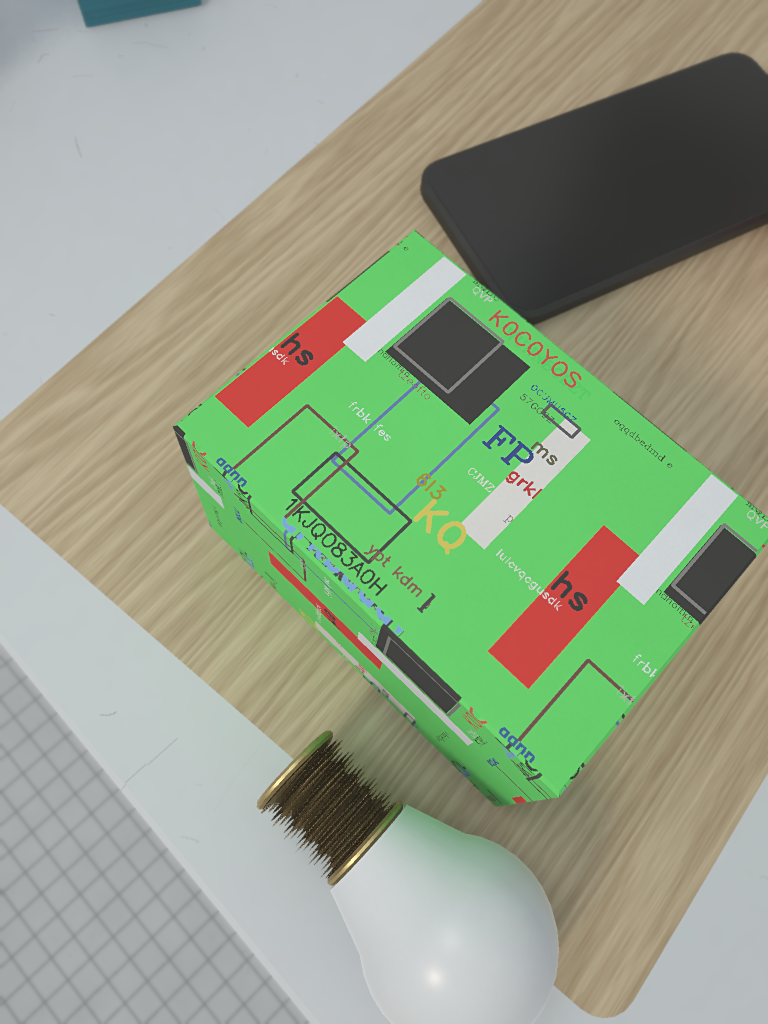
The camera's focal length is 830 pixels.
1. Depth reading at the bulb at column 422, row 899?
Around 177 millimetres
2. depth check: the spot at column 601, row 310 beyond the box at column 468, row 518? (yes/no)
Yes
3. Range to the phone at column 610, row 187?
Around 293 millimetres
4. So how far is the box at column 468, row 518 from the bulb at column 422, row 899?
Around 82 millimetres
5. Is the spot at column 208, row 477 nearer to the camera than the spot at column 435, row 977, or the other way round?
The spot at column 435, row 977
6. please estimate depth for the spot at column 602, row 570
Around 179 millimetres
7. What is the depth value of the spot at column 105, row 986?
Around 789 millimetres
